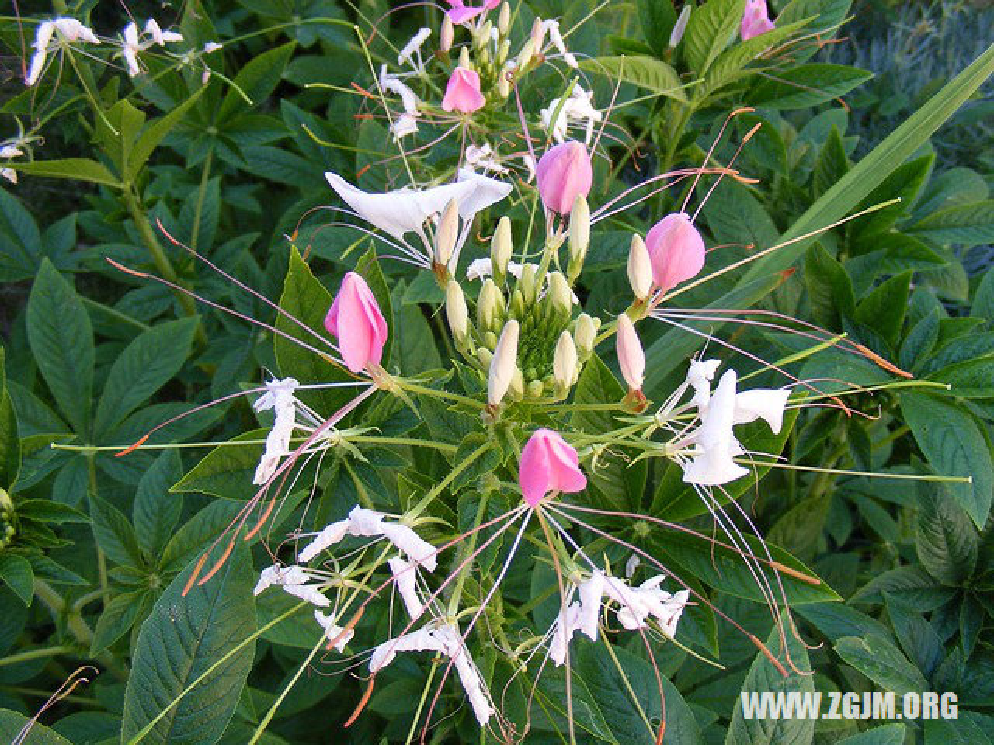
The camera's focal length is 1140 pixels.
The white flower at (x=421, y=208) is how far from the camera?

~0.271m

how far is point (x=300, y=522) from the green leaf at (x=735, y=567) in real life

~0.131m

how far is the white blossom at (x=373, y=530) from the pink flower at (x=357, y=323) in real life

~0.047m

